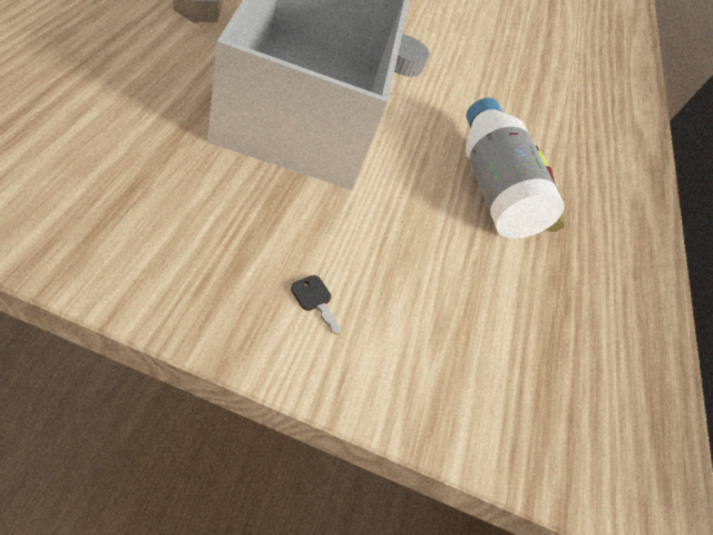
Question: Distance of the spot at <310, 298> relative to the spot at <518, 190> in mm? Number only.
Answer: 174

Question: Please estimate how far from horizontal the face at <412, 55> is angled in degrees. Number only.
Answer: 1

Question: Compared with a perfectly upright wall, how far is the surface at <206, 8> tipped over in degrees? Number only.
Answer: 0

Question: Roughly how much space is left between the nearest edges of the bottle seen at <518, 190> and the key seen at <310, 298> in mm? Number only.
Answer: 146

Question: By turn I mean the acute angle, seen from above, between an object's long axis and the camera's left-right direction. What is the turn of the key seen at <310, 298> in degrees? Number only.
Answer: 56

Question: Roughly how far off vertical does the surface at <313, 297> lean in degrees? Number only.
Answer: 90

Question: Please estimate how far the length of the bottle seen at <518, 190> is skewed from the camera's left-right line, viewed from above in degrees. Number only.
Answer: 80

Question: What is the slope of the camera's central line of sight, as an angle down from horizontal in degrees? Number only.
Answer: 50

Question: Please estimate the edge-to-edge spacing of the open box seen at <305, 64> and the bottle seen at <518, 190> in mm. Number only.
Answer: 78

